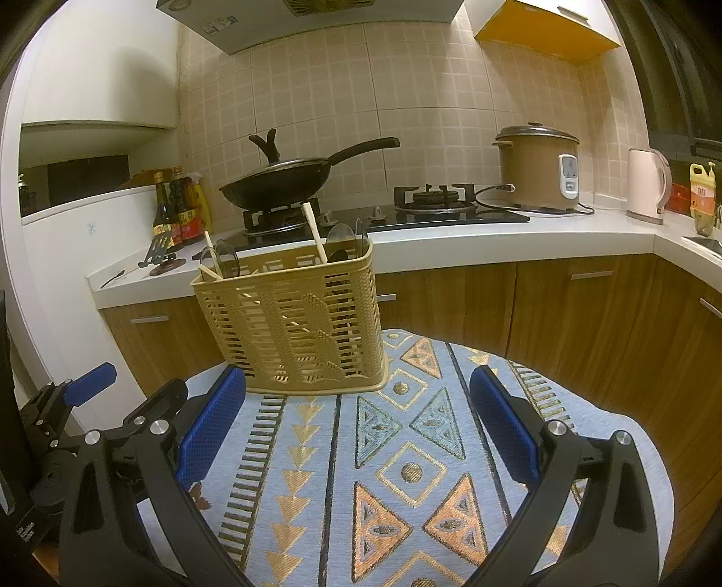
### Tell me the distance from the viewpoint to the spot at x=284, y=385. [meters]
0.285 m

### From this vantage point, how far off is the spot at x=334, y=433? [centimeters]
23.3 cm

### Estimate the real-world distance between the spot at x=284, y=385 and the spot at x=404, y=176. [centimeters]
84.3 cm

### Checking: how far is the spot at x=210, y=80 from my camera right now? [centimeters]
74.1 cm

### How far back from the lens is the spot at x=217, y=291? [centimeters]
24.0 cm

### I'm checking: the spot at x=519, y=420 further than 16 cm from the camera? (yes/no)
No

